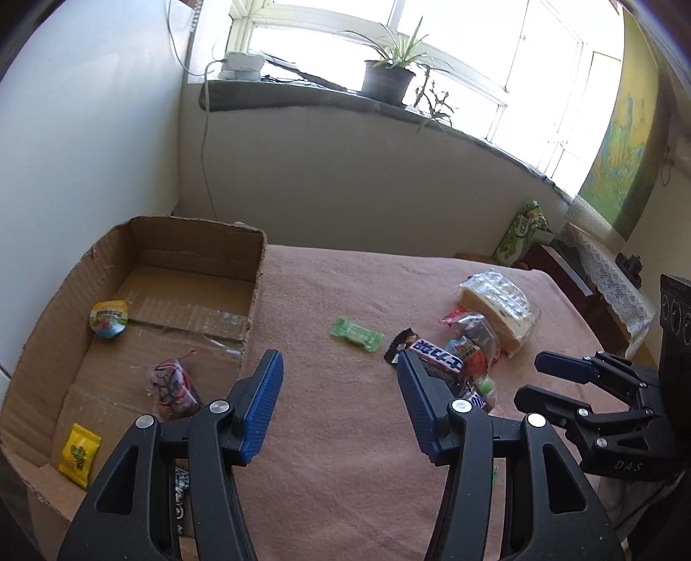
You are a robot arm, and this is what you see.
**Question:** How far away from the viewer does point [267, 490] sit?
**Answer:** 13.1 cm

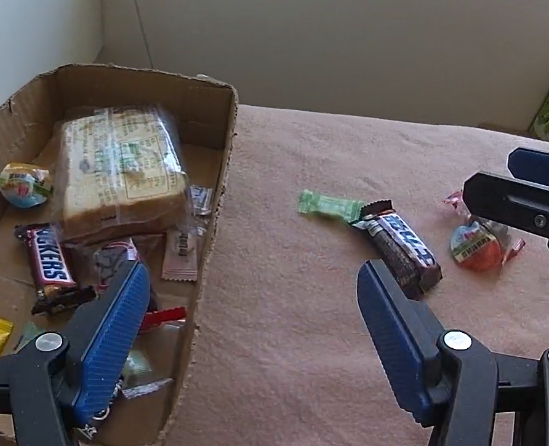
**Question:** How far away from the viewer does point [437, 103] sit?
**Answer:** 84.5 cm

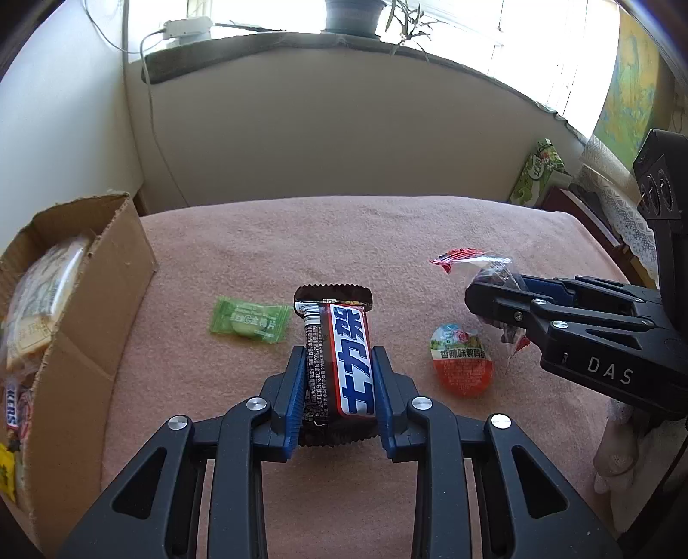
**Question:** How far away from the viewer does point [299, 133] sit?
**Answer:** 51.9 cm

